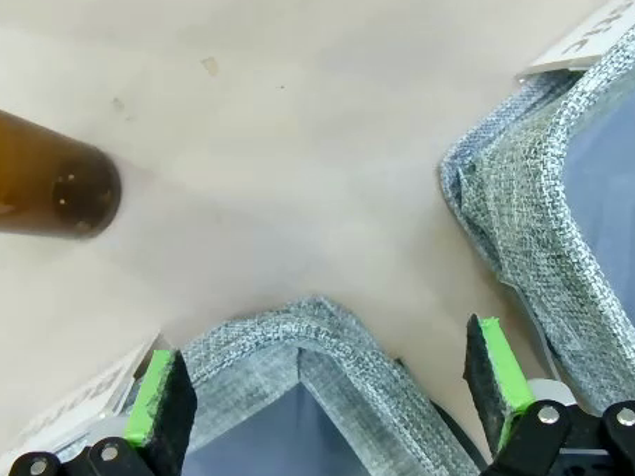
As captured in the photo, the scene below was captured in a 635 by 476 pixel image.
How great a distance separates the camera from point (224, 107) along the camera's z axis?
0.26 meters

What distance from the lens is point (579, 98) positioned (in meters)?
0.13

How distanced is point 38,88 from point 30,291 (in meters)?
0.12

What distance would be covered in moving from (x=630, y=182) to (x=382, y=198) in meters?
0.13

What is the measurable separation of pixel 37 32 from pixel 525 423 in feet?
1.10

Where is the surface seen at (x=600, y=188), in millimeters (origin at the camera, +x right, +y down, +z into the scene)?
(143, -23, 228)

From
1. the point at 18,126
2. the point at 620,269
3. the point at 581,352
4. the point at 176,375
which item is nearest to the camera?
the point at 176,375

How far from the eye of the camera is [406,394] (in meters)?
0.17

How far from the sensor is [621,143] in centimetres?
22.7

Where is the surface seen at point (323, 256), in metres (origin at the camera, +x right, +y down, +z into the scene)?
(0.003, 0.009, 0.249)

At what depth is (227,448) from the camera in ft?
0.81

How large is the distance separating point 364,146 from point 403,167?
0.87 inches

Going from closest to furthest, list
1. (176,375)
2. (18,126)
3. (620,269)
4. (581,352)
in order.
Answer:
(176,375) < (581,352) < (18,126) < (620,269)

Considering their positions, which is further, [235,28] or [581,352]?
[235,28]

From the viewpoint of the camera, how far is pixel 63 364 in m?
0.26

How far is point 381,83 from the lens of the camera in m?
0.25

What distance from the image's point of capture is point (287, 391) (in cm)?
24.4

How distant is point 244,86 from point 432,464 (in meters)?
0.20

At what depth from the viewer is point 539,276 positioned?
0.15 meters

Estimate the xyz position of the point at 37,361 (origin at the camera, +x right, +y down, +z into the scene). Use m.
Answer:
(-0.167, 0.076, 0.267)

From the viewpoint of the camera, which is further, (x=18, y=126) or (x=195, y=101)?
(x=195, y=101)

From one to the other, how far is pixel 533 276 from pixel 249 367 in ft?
0.48
